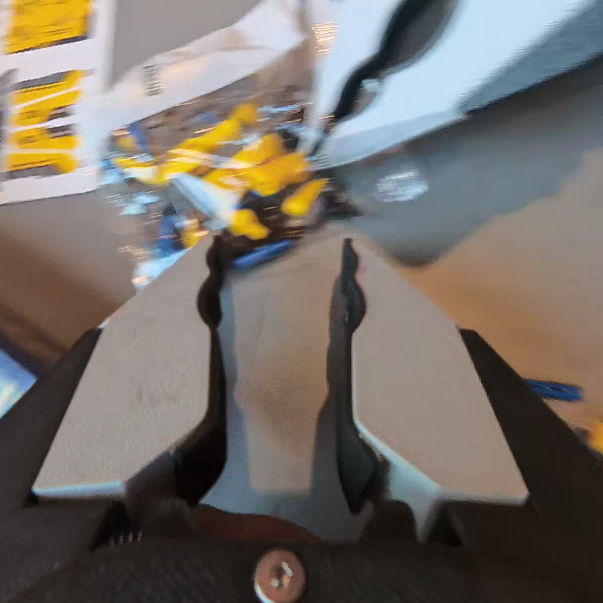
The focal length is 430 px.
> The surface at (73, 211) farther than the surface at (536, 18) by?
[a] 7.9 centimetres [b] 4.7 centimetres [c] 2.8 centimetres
a
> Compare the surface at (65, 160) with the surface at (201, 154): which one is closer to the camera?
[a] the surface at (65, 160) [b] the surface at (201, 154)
b
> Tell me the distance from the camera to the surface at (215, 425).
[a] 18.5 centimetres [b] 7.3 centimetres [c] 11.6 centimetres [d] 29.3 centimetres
b
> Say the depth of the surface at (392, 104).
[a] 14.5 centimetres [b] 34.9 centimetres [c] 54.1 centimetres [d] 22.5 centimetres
a
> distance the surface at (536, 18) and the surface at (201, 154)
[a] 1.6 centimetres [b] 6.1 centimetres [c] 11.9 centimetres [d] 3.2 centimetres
c
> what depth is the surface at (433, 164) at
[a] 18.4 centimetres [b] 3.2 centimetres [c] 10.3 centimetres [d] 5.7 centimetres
a
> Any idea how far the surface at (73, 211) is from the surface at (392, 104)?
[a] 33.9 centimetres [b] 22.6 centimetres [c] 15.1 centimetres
c
